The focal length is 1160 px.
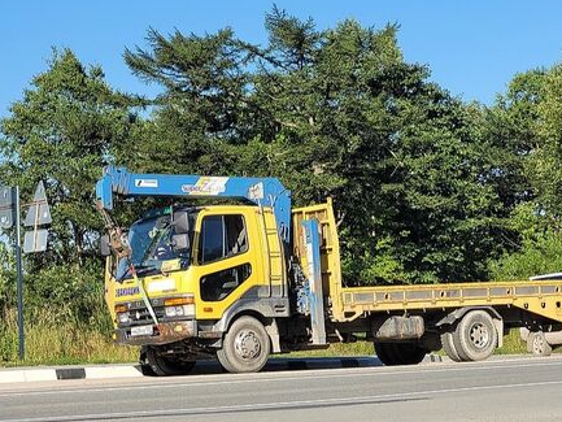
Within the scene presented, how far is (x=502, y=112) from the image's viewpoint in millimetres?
72823

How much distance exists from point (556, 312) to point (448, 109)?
40.0 m

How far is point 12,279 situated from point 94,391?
4086 centimetres

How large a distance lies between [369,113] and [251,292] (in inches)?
1324

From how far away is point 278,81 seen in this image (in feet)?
178

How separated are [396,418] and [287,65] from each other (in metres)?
45.0

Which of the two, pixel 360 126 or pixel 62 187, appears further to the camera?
pixel 62 187

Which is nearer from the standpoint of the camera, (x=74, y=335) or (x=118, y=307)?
(x=118, y=307)

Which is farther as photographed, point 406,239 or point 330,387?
point 406,239

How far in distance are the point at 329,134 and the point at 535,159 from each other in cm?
1657

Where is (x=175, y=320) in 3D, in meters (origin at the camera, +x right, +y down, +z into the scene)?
(-1.61, 1.67, 17.75)

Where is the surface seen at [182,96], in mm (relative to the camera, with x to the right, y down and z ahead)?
(-4609, -5339, 54145)

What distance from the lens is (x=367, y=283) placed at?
54222 mm

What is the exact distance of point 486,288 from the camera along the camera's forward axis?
20.6 m

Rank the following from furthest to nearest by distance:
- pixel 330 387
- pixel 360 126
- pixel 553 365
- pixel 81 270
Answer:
pixel 81 270 > pixel 360 126 > pixel 553 365 > pixel 330 387

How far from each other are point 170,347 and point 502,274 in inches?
1175

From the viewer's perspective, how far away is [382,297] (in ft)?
63.6

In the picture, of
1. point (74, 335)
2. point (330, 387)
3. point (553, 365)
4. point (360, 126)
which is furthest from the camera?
point (360, 126)

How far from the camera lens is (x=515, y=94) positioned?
7611cm

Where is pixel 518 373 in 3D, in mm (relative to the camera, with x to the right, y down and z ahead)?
(3350, 2288, 16259)

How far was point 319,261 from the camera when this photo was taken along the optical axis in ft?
63.3

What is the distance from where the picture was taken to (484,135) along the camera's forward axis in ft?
227

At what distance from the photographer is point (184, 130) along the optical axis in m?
53.7
